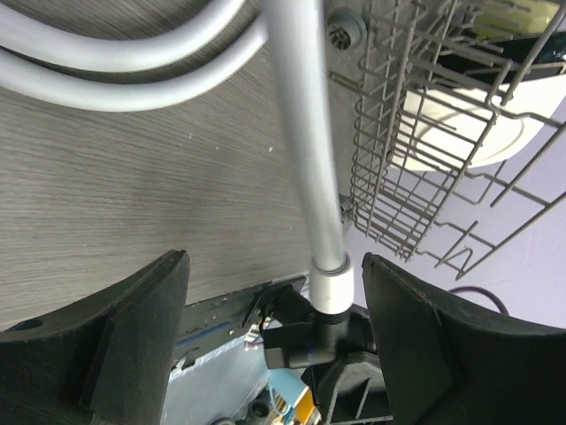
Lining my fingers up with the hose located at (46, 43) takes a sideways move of nine centimetres to the left.
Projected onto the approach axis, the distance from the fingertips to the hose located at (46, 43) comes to six centimetres.
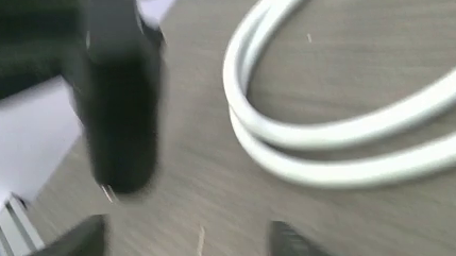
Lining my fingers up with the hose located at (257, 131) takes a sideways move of five centimetres to the right.
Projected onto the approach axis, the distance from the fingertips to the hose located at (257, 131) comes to thirteen centimetres.
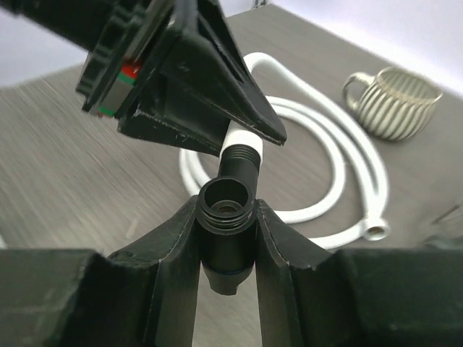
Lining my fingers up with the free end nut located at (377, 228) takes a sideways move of sixteen centimetres to the right.
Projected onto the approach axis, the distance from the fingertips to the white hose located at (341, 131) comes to twenty-three centimetres.
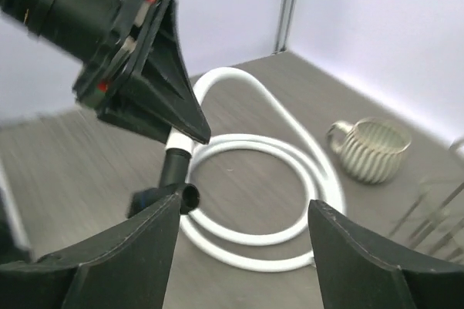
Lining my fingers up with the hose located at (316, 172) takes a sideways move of eleven centimetres to the right.
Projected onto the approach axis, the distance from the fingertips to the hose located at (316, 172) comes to twenty-three centimetres.
